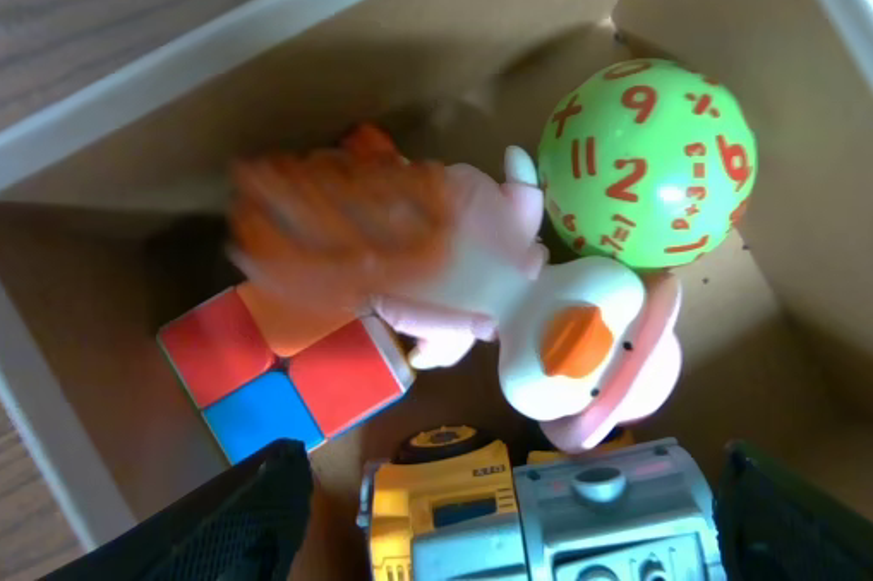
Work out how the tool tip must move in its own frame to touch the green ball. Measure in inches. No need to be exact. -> Right by 1 inch / up by 1 inch / forward by 3 inches.
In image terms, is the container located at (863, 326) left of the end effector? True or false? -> False.
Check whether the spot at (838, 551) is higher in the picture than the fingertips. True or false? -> False.
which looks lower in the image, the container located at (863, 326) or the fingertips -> The fingertips are lower in the image.
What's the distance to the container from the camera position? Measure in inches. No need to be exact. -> 7 inches.
